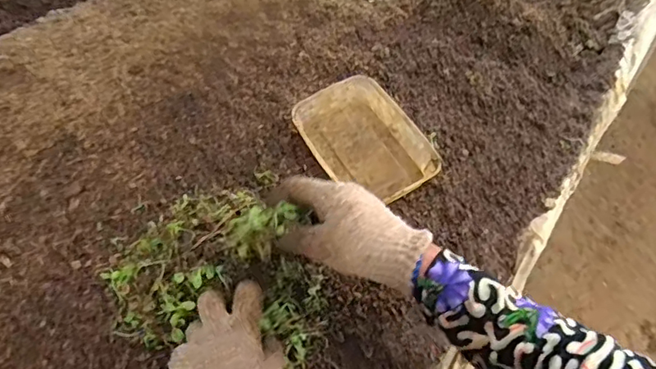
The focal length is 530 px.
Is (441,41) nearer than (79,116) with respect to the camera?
No

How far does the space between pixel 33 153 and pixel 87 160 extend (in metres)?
0.07

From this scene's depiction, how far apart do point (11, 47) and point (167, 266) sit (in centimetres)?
48.1

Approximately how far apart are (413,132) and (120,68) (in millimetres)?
424

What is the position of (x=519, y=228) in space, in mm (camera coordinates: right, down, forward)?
(219, 50, 608)

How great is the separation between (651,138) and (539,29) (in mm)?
1256

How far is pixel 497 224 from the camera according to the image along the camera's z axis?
24.06 inches

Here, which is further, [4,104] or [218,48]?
[218,48]

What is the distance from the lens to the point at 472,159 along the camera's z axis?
0.67 m

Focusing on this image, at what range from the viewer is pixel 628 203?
5.420ft

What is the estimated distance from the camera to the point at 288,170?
641 millimetres

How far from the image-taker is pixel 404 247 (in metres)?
0.42

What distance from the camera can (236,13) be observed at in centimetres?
84.7

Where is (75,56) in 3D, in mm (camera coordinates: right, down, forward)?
(-366, -184, 767)

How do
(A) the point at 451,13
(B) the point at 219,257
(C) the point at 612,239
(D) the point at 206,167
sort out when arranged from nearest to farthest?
1. (B) the point at 219,257
2. (D) the point at 206,167
3. (A) the point at 451,13
4. (C) the point at 612,239

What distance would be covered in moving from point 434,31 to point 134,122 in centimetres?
48.0

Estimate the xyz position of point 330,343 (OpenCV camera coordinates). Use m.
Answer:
(0.003, 0.155, 0.515)

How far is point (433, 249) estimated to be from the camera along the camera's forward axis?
434 millimetres

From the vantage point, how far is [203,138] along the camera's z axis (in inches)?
25.99

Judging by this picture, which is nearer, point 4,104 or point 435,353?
point 435,353

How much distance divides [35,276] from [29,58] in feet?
1.22

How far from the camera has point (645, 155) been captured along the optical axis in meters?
1.75

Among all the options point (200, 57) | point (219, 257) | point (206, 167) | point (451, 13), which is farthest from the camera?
point (451, 13)
